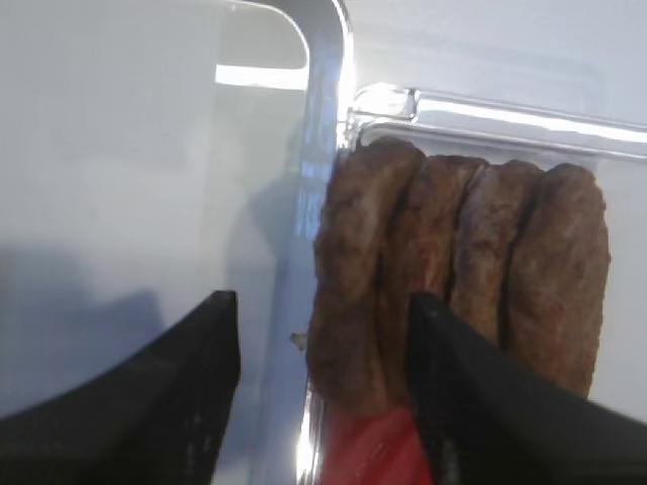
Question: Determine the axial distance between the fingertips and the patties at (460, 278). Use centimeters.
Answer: 2.3 centimeters.

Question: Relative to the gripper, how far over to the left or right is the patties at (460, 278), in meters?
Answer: 0.039 meters to the right.

